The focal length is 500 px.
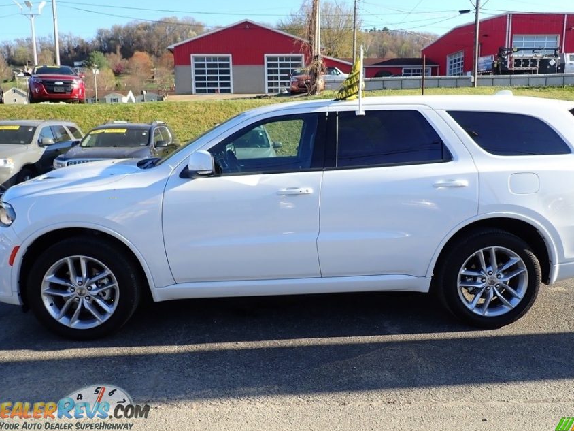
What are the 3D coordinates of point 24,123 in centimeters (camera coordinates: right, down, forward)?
(-563, -198, 1079)

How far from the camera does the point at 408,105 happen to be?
406 cm

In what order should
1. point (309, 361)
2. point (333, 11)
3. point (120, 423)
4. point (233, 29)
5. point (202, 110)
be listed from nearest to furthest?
point (120, 423) < point (309, 361) < point (202, 110) < point (233, 29) < point (333, 11)

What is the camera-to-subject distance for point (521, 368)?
136 inches

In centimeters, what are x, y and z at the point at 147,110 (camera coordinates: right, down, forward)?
(-521, -393, 1869)

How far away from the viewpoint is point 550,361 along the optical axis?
11.6 feet

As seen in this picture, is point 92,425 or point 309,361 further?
point 309,361

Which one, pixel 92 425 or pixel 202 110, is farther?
pixel 202 110

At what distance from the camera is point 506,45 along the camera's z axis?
43.4 meters

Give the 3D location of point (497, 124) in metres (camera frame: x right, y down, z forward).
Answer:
(1.72, -0.75, 4.02)

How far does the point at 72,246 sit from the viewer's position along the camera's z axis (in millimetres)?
3833

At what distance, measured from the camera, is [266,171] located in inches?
154

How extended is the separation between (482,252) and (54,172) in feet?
12.3

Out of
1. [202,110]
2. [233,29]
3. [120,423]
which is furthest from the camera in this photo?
[233,29]

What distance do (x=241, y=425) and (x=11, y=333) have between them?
2.32 meters

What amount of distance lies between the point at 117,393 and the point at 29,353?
998 millimetres

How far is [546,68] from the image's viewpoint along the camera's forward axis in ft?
109

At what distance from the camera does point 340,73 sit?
106 feet

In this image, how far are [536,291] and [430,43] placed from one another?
58699 millimetres

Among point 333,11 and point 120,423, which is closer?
point 120,423

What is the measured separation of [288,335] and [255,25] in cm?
3797

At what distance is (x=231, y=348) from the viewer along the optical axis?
12.5 feet

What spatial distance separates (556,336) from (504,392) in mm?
1038
